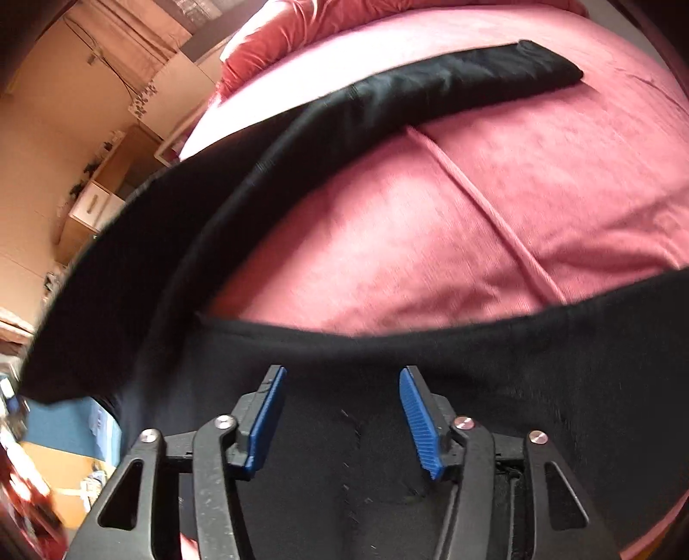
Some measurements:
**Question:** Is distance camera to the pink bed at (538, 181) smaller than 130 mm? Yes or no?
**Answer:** No.

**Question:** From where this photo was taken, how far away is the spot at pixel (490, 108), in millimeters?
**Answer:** 229 mm.

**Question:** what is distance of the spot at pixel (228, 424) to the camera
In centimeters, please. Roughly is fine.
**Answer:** 8 cm.

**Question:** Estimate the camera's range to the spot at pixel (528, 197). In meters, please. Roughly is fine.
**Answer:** 0.18 m.

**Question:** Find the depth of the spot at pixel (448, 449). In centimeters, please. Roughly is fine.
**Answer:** 7 cm.

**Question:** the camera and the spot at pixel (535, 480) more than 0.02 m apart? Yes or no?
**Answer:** Yes.

